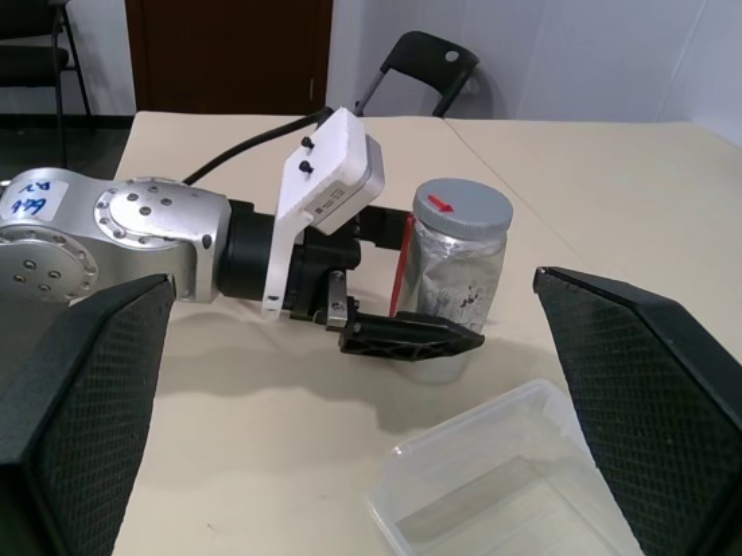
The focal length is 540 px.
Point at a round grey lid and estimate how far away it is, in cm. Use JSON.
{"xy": [465, 209], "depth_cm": 26.2}
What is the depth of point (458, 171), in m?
0.583
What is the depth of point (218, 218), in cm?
26.0
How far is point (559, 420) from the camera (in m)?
0.285
